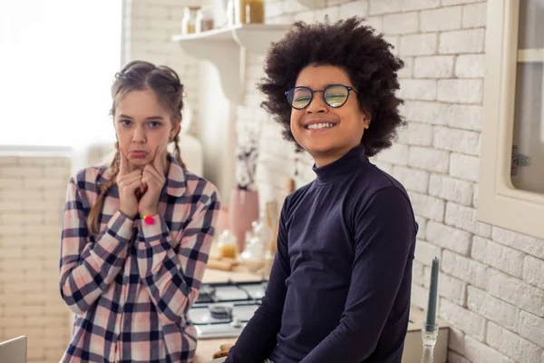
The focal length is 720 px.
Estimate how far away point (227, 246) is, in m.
3.271
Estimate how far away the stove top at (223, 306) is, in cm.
261.9
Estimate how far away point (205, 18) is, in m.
3.496
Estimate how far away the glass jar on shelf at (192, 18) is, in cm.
367.0
